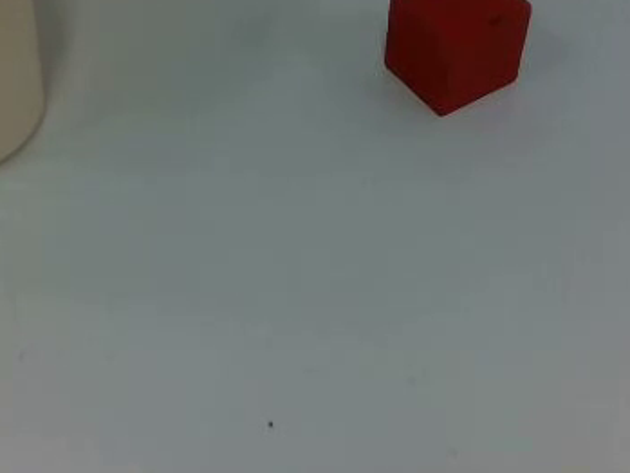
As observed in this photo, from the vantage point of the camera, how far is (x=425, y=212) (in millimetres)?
531

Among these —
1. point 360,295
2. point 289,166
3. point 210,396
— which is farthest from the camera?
point 289,166

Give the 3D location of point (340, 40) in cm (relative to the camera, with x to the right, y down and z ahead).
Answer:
(1.4, -10.9, 61.9)

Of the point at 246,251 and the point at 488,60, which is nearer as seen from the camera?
the point at 246,251

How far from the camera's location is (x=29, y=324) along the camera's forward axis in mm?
481

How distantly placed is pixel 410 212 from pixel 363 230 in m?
0.03

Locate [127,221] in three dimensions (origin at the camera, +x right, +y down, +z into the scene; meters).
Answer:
(-0.090, -0.007, 0.524)

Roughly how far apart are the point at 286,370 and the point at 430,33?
193 millimetres

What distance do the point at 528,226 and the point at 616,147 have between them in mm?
74

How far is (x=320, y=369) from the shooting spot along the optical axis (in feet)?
1.53

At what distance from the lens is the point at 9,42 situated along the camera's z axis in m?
0.50

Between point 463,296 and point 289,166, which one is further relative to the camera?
point 289,166

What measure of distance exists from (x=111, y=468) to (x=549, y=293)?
0.21 meters

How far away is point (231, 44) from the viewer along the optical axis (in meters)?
0.62

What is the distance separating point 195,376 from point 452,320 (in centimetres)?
11.5

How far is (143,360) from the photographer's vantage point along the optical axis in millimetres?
468

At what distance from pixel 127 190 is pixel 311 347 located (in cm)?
13.2

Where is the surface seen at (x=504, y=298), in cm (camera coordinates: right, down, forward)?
(8.4, 2.8, 49.6)

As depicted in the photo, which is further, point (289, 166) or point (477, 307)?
point (289, 166)

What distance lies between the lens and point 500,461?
1.440ft

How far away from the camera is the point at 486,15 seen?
1.809ft

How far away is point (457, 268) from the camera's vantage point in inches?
19.97

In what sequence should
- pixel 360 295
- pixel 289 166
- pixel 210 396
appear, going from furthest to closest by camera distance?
1. pixel 289 166
2. pixel 360 295
3. pixel 210 396
